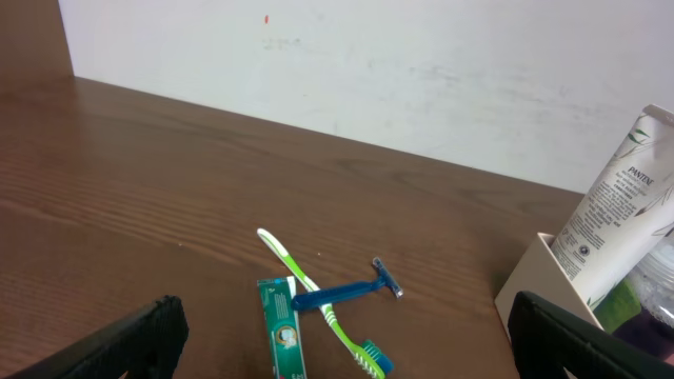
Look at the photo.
Q1. is the robot's hand on the left or right of the tube @ x=621, y=220 in this shot?
A1. Left.

Q2. I'm trying to figure out the layout here. Is the blue razor @ x=310, y=300 on the left or the right of the tube @ x=621, y=220 in the photo?
A2. Left.

Q3. Is the green toothbrush @ x=361, y=352 positioned on the right or on the left of the tube @ x=621, y=220, as seen in the image?
A3. Left.

Q4. From the camera's view, to reach the green toothpaste box @ x=277, y=288, which way must the tube @ x=621, y=220 travel horizontally?
A4. Left.

